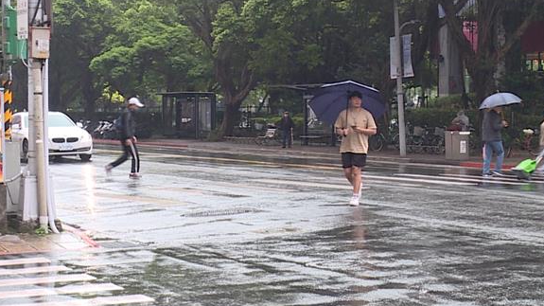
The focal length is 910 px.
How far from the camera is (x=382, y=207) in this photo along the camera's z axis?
618 inches

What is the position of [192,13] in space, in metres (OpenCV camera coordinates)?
(-4.22, -7.42, 48.98)

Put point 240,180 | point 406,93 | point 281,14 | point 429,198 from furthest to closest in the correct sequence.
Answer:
point 406,93 → point 281,14 → point 240,180 → point 429,198

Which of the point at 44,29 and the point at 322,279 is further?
the point at 44,29

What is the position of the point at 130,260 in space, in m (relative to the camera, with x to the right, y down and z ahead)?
(-1.66, 1.26, 10.96)

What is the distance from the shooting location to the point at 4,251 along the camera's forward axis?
11801 mm

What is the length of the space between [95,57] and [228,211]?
149ft

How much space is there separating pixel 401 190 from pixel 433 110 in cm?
2240

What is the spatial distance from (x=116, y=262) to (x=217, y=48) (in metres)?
37.1

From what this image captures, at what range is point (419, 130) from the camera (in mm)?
37806

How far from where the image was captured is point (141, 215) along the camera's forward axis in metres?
15.3

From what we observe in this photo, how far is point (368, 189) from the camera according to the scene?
19.0m

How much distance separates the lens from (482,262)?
9957 millimetres

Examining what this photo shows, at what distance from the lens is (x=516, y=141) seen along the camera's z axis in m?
34.1

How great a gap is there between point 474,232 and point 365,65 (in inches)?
1284

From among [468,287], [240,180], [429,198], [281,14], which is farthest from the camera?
[281,14]

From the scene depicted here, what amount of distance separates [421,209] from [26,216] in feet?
20.4

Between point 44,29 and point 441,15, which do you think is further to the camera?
point 441,15

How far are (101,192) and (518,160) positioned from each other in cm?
1532

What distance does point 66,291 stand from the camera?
9.12 meters

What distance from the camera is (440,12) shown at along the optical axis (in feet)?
148

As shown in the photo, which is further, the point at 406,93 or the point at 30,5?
the point at 406,93

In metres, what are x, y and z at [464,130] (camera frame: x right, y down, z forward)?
(6.96, -0.82, 32.62)
